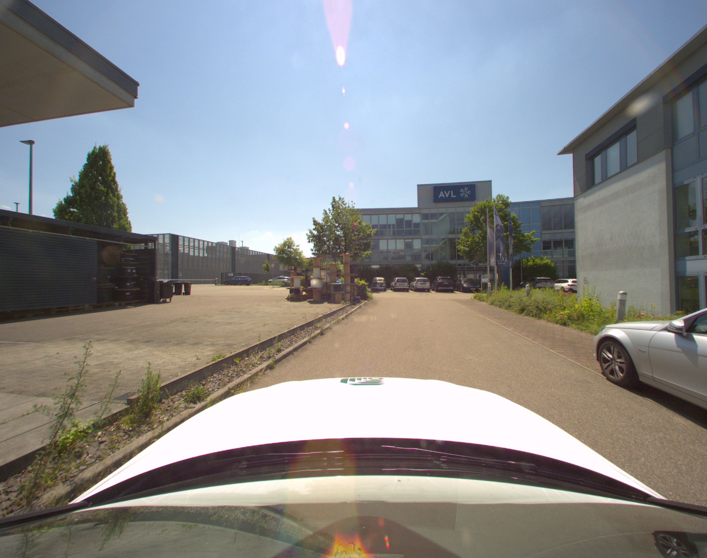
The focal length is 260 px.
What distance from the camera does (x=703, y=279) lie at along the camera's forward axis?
877cm

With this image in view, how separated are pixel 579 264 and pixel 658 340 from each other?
15.3 metres

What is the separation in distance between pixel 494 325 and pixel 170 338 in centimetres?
892

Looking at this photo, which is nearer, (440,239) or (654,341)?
(654,341)

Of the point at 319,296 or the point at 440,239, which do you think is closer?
the point at 319,296

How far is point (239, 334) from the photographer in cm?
657

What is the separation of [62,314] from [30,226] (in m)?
3.56

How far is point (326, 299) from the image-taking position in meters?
16.7

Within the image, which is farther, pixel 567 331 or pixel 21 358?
pixel 567 331

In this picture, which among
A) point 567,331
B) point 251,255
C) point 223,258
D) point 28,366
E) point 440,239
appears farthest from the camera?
point 251,255

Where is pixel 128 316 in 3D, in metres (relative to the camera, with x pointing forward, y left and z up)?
(10.15, 8.83, -1.48)

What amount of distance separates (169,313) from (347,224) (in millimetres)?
19234

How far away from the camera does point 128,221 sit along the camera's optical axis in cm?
1766

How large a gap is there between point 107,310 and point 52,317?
6.14 ft

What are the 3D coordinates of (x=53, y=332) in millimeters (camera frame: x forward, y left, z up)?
(7071, 8139, -1451)

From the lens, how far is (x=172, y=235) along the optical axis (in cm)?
4746

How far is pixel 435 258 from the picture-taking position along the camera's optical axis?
39.4m

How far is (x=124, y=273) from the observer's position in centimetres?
1319

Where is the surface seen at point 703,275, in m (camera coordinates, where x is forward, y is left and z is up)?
(8.74, -11.40, 0.08)

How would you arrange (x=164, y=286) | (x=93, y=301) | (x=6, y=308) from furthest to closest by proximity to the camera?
1. (x=164, y=286)
2. (x=93, y=301)
3. (x=6, y=308)

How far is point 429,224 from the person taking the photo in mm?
37575

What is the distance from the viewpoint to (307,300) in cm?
1656

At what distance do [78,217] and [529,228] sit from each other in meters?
43.8
